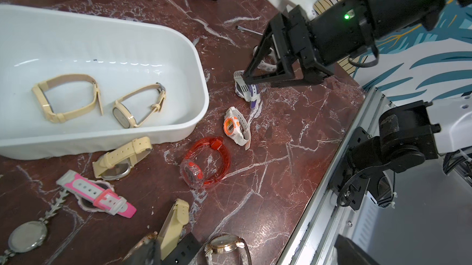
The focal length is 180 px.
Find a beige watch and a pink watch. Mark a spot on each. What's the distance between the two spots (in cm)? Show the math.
Beige watch: at (54, 82), depth ≈ 23.7 cm
Pink watch: at (76, 184), depth ≈ 18.7 cm
Offset in the image plane ≈ 13.6 cm
Depth offset = 23.7 − 18.7 = 5.0 cm
Total distance = √(offset in the image plane² + depth offset²) = √(13.6² + 5.0²) = 14.5 cm
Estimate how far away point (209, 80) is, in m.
0.352
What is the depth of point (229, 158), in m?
0.284
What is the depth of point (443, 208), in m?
0.453
